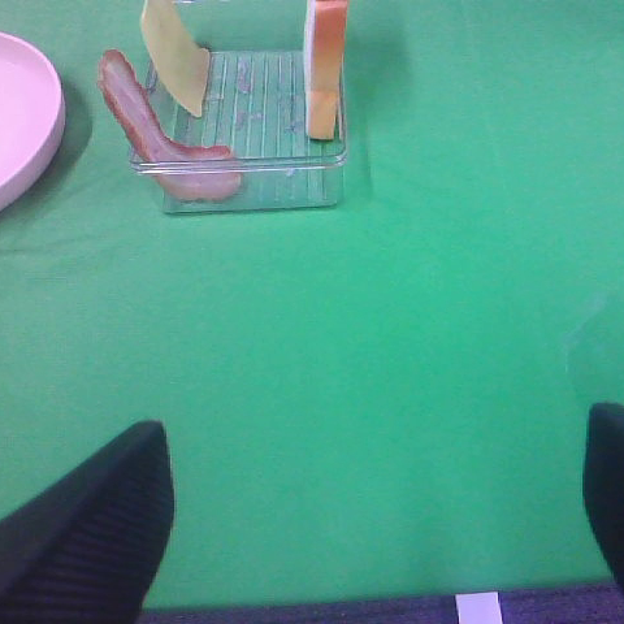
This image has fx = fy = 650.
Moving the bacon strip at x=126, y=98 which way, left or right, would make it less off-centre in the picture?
right

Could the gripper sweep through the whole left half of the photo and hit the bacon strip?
yes

